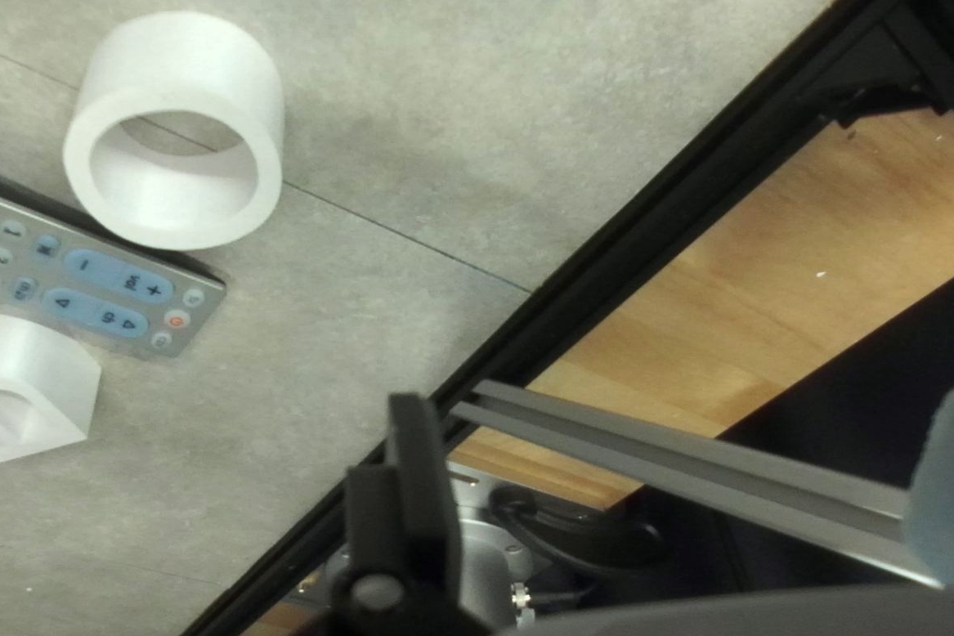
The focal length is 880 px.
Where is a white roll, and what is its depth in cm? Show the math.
Pixel: (180, 62)
Edges: (170, 248), (177, 11)
Span in the image = sqrt((177 - 170)^2 + (248 - 11)^2) = 237 px
Physical span: about 7.2 cm
Distance = focal length * physical span / span in the image = 880 * 7.2 / 237 = 26.7 cm
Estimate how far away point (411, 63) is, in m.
0.286
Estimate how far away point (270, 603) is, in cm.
55.1
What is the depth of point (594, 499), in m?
0.495
